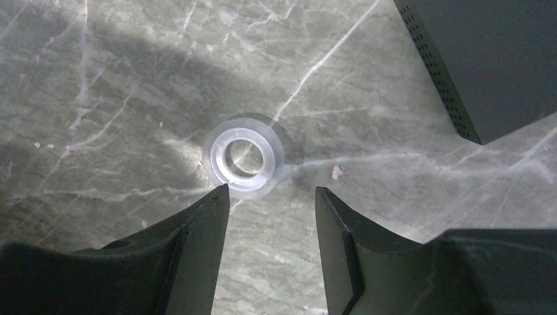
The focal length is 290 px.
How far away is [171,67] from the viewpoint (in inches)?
6.74

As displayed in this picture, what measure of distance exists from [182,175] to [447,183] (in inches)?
6.46

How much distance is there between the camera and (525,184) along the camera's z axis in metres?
0.16

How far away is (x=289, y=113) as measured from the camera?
16.8 cm

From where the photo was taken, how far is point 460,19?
0.12 m

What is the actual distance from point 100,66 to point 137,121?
0.04 metres

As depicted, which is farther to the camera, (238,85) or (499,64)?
(238,85)

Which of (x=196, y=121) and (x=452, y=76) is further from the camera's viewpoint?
(x=196, y=121)

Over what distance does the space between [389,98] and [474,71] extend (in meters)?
0.04

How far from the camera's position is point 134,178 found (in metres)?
0.20

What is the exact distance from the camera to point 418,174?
0.547 feet

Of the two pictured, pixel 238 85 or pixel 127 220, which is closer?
pixel 238 85

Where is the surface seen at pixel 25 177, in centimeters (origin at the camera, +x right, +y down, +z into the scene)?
(-19.0, 1.6, 20.7)

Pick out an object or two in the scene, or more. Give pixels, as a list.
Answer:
- clear plastic ring (246, 155)

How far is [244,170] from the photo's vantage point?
18.1 centimetres

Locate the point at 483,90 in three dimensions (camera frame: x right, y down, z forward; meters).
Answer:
(0.090, -0.030, 0.128)

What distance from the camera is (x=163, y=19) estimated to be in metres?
0.17

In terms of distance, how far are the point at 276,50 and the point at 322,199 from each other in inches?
3.53
